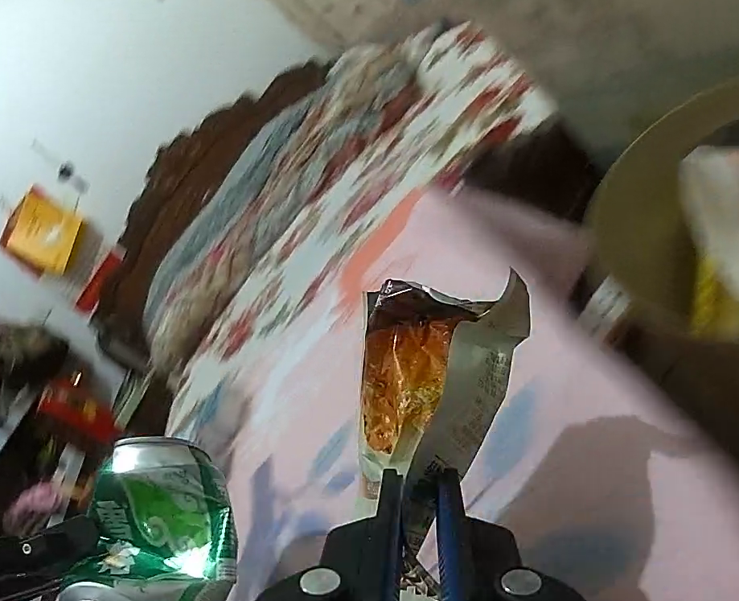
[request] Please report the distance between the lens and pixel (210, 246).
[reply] 6.4 feet.
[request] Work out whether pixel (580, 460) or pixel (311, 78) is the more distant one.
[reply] Pixel (311, 78).
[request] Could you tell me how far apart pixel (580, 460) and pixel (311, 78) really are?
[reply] 8.3 feet.
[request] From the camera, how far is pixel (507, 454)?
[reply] 0.6 feet.
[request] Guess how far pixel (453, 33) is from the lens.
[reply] 4.7 feet.
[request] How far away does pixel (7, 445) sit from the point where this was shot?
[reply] 5.5 feet.
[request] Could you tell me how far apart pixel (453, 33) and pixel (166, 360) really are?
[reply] 4.5 feet.
